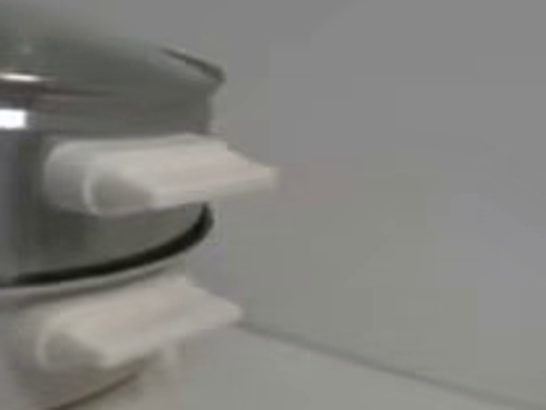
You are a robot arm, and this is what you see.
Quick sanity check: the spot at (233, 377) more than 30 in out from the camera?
no
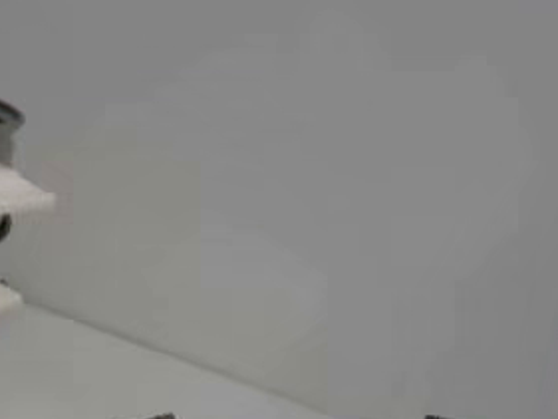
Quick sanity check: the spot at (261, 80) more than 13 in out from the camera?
yes
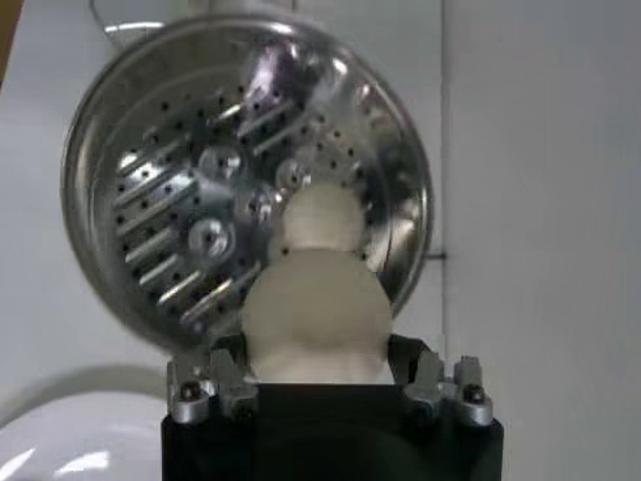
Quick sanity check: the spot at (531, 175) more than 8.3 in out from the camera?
yes
